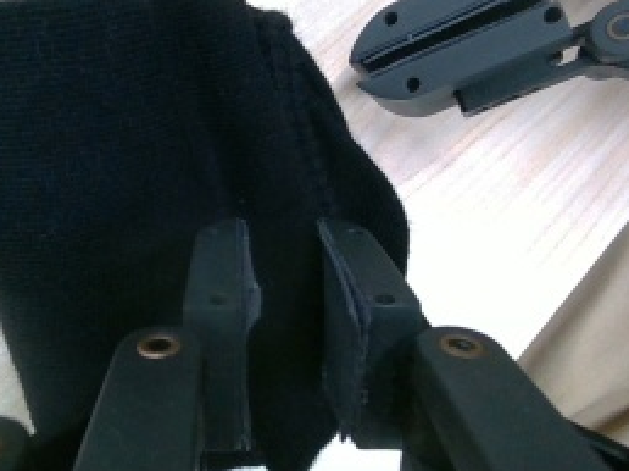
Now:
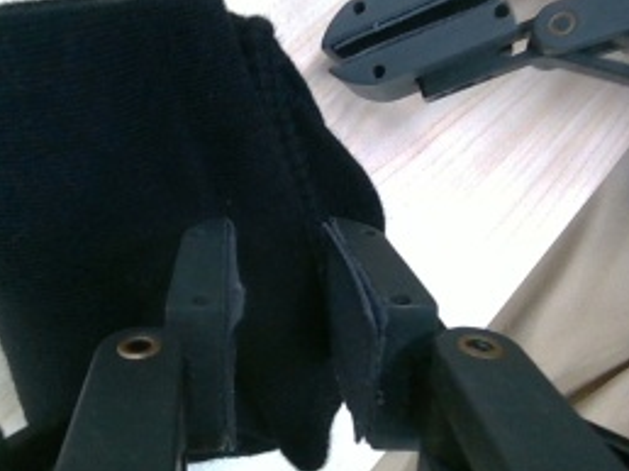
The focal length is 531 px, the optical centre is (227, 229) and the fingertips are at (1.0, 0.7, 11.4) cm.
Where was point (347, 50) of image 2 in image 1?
[377, 63]
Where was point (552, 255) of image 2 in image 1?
[597, 268]
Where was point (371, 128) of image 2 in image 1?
[401, 140]
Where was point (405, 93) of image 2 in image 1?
[442, 108]
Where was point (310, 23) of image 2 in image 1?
[337, 24]
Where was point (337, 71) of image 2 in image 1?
[366, 85]
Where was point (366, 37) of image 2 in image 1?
[400, 50]
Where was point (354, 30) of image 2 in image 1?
[386, 42]
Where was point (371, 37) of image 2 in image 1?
[405, 49]
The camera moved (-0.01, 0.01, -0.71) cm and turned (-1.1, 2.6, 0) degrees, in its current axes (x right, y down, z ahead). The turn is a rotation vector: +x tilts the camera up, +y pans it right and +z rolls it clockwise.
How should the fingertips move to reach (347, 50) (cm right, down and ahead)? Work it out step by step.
In image 1: (377, 63)
Lens distortion: small
With the camera's turn undone = (377, 63) rotated by (1.1, -2.6, 0) degrees = (352, 54)
Disparity in x = 352 − 347 = 5 px, too small to triangulate
Depth ≈ 12.6 cm
Right of the camera = (x − centre x) × depth ÷ focal length = (347 − 227) × 12.6 ÷ 531 = 2.8 cm
Down from the camera = (y − centre y) × depth ÷ focal length = (50 − 229) × 12.6 ÷ 531 = -4.2 cm
From the fingertips = (right, down, depth) − fingertips = (2.8, -4.2, 12.6) − (1.0, 0.7, 11.4) = (1.8, -4.9, 1.2) cm
Between the fingers? no
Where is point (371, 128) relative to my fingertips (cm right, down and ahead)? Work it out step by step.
In image 1: (401, 140)
Lens distortion: small
With the camera's turn undone = (401, 140) rotated by (1.1, -2.6, 0) degrees = (375, 131)
Disparity in x = 375 − 371 = 4 px, too small to triangulate
Depth ≈ 15.6 cm
Right of the camera = (x − centre x) × depth ÷ focal length = (371 − 227) × 15.6 ÷ 531 = 4.2 cm
Down from the camera = (y − centre y) × depth ÷ focal length = (128 − 229) × 15.6 ÷ 531 = -3.0 cm
From the fingertips = (right, down, depth) − fingertips = (4.2, -3.0, 15.6) − (1.0, 0.7, 11.4) = (3.2, -3.7, 4.2) cm
Between the fingers? no
